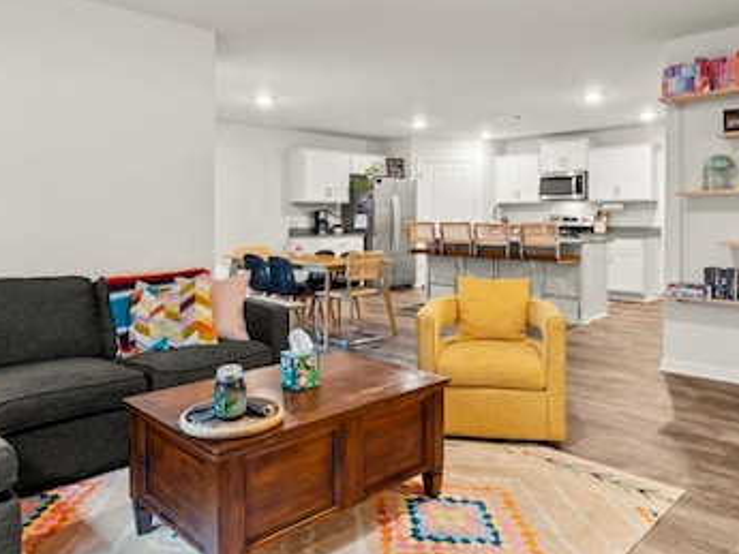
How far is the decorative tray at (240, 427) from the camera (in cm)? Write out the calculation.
Edges: (177, 423), (285, 414)
True span ≈ 35.6 cm
Apparent span = √((285 − 177)² + (423 − 414)²) = 108 px
Focal length ≈ 600 px
Distance from the camera = focal length × true span ÷ apparent span = 600 × 35.6 ÷ 108 = 197.8 cm
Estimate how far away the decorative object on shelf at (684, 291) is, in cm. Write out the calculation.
Edges: (665, 292), (709, 292)
True span ≈ 31.5 cm
Apparent span = 709 − 665 = 44 px
Distance from the camera = focal length × true span ÷ apparent span = 600 × 31.5 ÷ 44 = 429.5 cm
